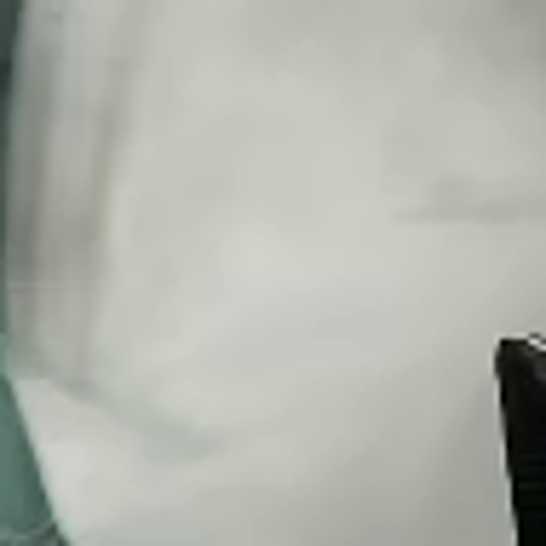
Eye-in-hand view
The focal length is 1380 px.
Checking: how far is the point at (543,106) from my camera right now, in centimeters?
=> roughly 25.2 centimeters
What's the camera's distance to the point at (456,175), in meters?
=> roughly 0.249 meters
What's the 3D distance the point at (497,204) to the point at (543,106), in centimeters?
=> roughly 2.3 centimeters
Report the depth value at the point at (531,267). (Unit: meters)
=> roughly 0.293 meters
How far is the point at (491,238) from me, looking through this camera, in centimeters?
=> roughly 27.4 centimeters
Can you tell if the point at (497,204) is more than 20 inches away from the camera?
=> no
